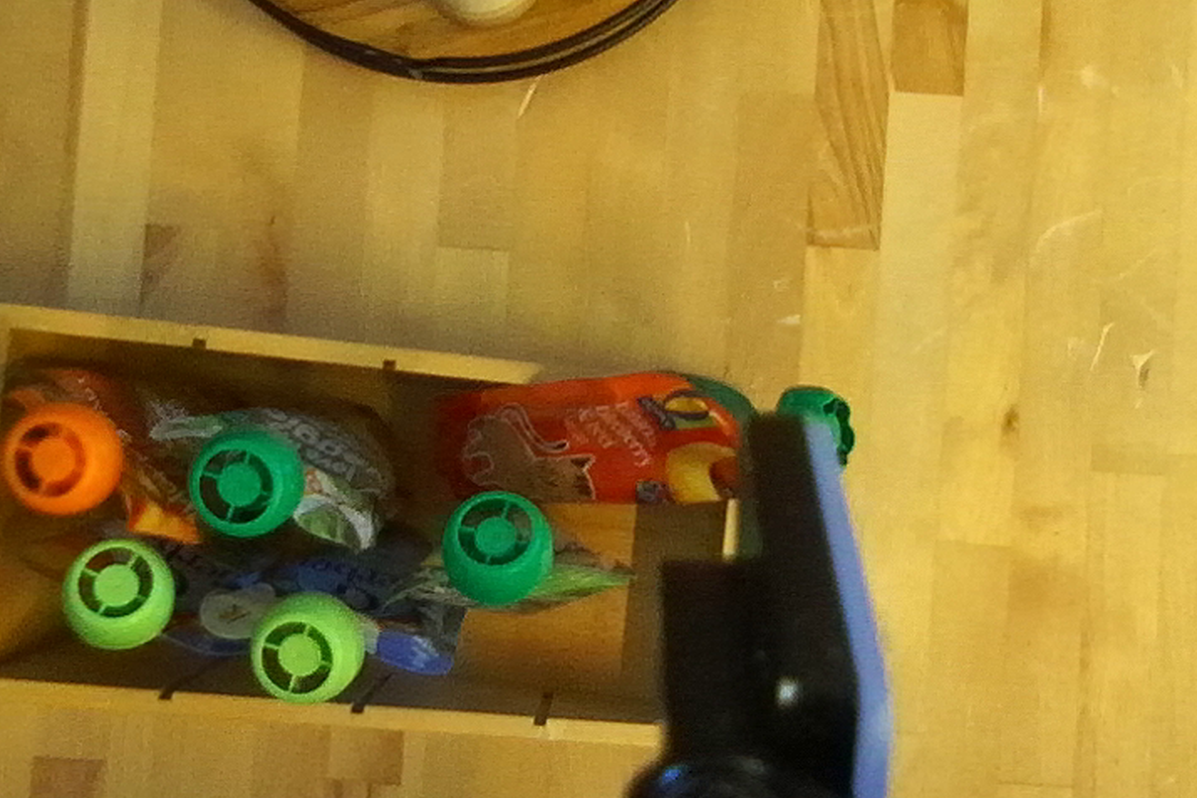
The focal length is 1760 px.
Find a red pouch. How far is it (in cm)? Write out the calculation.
Location: (592, 430)
Opposite edges: (585, 379), (592, 501)
Span in the image = √((592 − 585)² + (501 − 379)²) = 122 px
Actual span ≈ 4.3 cm
Depth = focal length × actual span / span in the image = 1760 × 4.3 / 122 = 62.0 cm
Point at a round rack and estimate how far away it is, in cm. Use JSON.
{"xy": [424, 61], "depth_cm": 65.0}
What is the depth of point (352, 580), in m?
0.55
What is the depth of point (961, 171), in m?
0.67
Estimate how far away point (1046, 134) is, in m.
0.67
